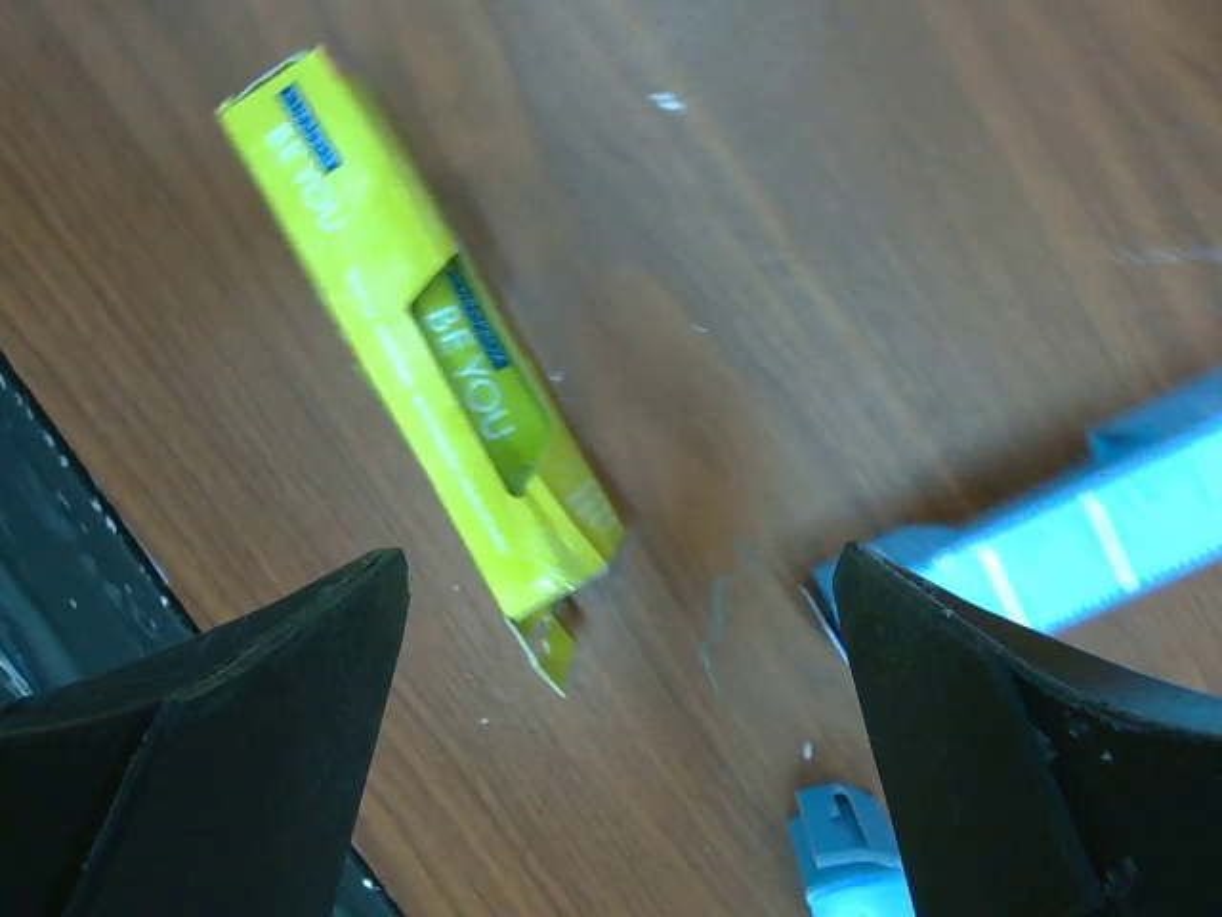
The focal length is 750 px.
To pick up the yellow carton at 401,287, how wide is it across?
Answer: approx. 40 millimeters
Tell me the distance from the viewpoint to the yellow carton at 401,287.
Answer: approx. 198 millimeters
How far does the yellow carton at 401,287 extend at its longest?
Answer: approx. 157 millimeters
